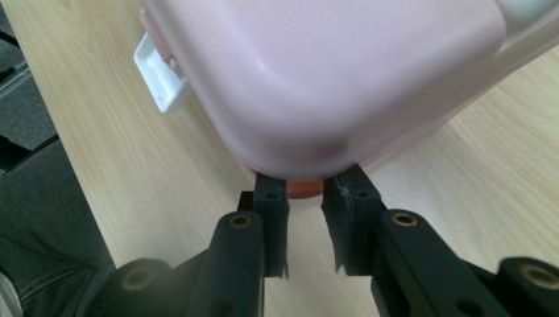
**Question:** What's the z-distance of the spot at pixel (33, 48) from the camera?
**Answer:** 32.3 centimetres

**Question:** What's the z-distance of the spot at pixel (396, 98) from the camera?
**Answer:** 7.6 centimetres

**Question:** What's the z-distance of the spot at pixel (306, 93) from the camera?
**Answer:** 7.2 centimetres

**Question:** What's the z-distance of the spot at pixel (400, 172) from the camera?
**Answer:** 23.2 centimetres

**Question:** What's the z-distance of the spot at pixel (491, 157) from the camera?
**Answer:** 22.4 centimetres

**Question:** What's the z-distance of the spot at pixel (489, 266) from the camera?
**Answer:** 20.8 centimetres

